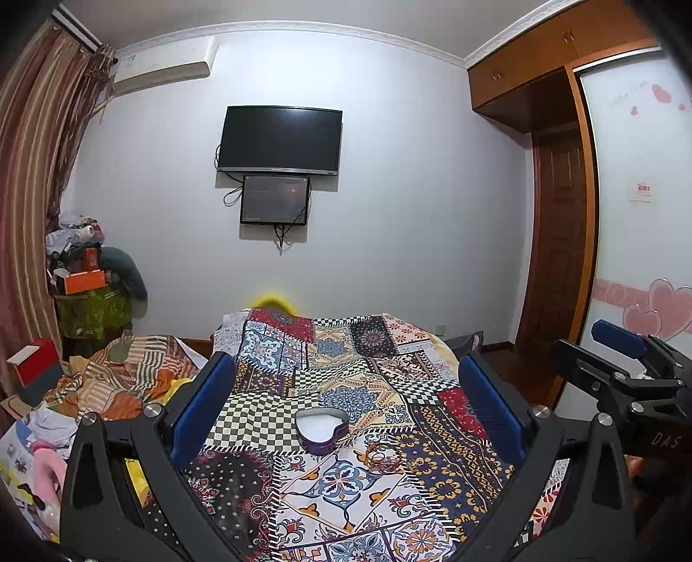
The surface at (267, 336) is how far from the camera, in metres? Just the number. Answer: 0.794
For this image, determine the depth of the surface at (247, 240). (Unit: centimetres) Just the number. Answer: 152.8
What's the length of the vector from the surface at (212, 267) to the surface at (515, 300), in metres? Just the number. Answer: 2.450
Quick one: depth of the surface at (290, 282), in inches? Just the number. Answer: 64.2
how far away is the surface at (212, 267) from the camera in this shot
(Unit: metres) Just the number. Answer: 1.508
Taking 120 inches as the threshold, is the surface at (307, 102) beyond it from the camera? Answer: Nope
